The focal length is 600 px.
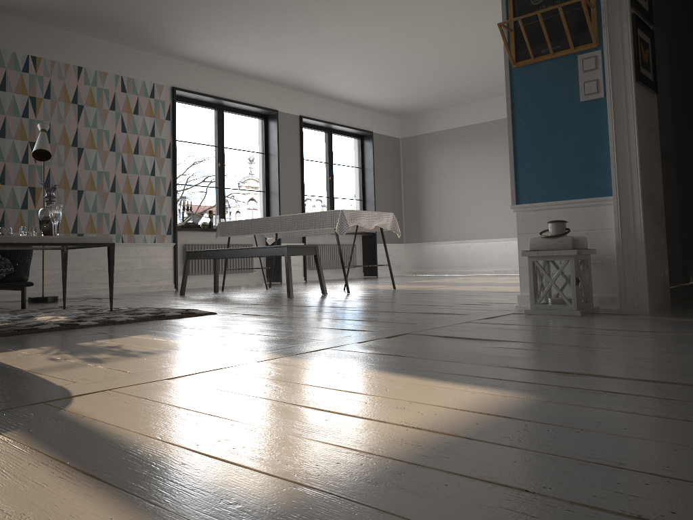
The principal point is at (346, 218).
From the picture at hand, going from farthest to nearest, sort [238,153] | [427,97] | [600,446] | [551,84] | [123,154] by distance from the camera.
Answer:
[238,153], [427,97], [123,154], [551,84], [600,446]

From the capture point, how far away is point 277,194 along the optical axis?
29.6 ft

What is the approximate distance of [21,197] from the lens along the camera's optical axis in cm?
631

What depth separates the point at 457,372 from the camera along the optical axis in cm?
159

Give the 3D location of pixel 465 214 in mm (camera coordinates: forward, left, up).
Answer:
(10526, -2100, 84)

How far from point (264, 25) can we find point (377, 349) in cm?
557

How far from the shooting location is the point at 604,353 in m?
1.80

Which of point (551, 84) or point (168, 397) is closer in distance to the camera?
point (168, 397)

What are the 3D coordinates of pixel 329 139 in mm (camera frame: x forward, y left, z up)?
(10288, 297, 1373)

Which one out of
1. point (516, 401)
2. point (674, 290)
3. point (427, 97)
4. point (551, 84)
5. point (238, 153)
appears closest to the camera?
point (516, 401)

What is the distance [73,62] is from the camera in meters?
6.82

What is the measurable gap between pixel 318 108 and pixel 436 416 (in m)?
8.99

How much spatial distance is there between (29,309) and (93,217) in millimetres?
2692

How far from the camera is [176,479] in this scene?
85 cm

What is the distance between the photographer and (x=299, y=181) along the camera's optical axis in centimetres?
940

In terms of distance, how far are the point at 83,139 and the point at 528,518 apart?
23.2ft

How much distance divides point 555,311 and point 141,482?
2502 mm

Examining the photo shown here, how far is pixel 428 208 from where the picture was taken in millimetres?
11052

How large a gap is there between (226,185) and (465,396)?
4659cm

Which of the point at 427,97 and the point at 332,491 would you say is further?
the point at 427,97

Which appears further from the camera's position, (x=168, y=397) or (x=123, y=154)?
(x=123, y=154)

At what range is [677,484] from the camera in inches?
30.5

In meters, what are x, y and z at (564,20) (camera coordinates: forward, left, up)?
(3.21, -1.17, 1.06)
